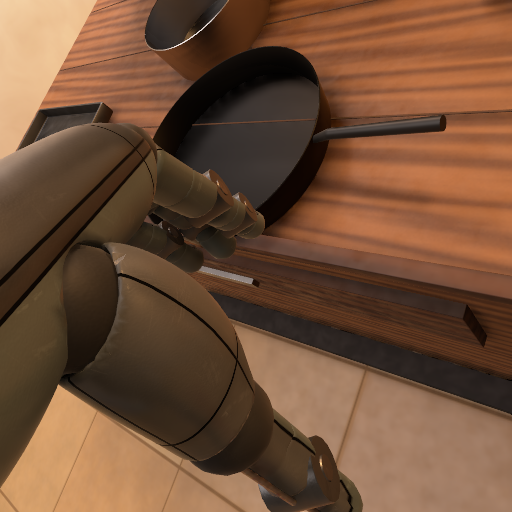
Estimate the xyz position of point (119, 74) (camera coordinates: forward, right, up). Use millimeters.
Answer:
(1427, -437, 581)

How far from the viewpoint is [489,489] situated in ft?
3.874

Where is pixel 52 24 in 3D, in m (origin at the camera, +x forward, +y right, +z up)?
(3.681, -1.682, 1.913)

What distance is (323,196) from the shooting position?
0.777 meters

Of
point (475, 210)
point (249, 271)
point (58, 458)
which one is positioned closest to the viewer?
point (475, 210)

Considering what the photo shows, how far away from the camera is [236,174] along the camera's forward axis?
3.015 ft

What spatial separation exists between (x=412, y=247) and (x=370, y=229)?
7.6 cm

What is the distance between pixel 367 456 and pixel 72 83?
1.624 m

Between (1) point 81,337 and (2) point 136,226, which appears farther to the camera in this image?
(2) point 136,226

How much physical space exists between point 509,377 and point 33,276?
1.393 m

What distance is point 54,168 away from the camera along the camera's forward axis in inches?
3.76

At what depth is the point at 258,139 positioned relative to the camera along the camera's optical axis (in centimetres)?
92.3

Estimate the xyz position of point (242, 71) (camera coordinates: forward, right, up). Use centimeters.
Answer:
(100.3, -3.0, 41.6)

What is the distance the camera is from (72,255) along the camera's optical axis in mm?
87

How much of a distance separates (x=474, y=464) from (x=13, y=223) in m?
1.431

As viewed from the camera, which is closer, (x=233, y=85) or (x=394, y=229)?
(x=394, y=229)

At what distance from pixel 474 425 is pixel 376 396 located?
0.291m

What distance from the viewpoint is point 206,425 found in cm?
10.2

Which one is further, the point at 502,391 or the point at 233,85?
the point at 502,391

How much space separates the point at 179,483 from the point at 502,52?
5.621ft

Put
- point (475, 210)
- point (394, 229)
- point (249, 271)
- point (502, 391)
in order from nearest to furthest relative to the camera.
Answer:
point (475, 210) → point (394, 229) → point (249, 271) → point (502, 391)

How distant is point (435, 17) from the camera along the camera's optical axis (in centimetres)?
79.3

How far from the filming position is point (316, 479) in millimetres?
133
